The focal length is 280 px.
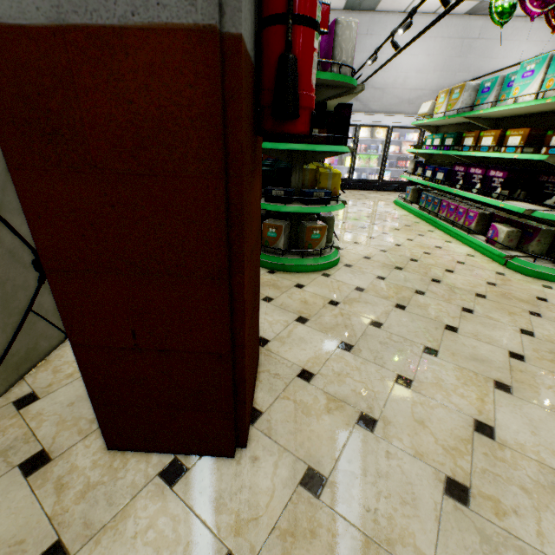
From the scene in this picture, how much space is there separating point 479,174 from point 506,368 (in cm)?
363

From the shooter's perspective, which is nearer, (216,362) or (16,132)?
(16,132)

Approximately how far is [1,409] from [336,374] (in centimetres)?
189

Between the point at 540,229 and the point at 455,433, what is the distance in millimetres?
3463

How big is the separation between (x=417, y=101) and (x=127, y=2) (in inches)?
442

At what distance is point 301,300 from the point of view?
2645 millimetres

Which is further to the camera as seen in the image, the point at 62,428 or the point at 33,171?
the point at 62,428

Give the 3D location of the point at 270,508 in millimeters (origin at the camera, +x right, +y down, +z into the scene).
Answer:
(-30, 939, 1127)

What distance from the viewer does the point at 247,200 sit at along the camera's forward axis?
917 mm

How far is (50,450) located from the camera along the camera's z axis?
1298mm

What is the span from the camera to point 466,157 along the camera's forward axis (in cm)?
498

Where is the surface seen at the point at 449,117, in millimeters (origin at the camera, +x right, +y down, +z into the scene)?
(3126, -2905, 5039)

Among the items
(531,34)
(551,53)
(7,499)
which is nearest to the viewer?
(7,499)

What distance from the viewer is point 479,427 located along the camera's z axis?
1.50 meters

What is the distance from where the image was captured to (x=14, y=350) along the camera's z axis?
1.56m

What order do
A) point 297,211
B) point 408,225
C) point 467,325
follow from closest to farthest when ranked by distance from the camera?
1. point 467,325
2. point 297,211
3. point 408,225

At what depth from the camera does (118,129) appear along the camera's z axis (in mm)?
722

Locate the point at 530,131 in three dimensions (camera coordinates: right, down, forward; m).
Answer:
(3.20, -1.85, 3.52)

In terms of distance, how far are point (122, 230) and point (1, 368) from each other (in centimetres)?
138

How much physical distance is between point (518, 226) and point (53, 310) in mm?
5280

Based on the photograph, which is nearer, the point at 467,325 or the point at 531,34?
the point at 467,325

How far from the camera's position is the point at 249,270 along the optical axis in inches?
42.0

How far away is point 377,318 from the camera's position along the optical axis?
7.93ft
